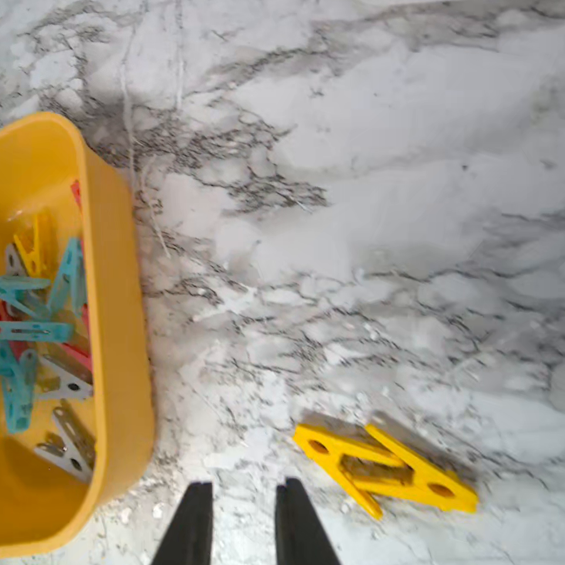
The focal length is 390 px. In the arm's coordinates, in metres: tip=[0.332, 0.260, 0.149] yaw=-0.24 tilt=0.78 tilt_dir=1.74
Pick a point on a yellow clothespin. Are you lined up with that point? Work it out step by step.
Yellow clothespin: at (431, 487)
Going straight down, the gripper lands at: (330, 441)
Offset right in the picture ≈ 0.046 m
Offset up in the picture ≈ -0.016 m
Picture right, in the arm's axes = (cos(yaw), sin(yaw)) = (cos(-0.24), sin(-0.24)) = (0.971, -0.238)
Picture up, in the arm's axes = (-sin(yaw), cos(yaw)) = (0.238, 0.971)
Move = offset right × picture right + offset up × picture up = 0.046 × (0.971, -0.238) + (-0.016) × (0.238, 0.971) = (0.041, -0.026) m
Goal = tip + move = (0.332, 0.260) + (0.041, -0.026) = (0.373, 0.234) m
Length of the move = √(0.041² + (-0.026)²) = 0.049 m
Lined up (within 0.02 m)? 0.049 ≥ 0.02, so no
